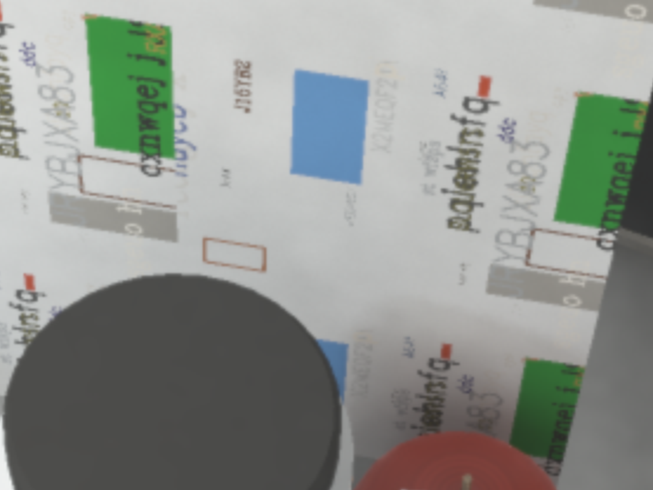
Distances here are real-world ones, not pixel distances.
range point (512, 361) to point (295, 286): 2.6in
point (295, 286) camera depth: 25.8in
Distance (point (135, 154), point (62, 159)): 0.9in
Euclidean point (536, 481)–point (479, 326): 1.9in
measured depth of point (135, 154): 24.3in
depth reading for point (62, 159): 24.6in
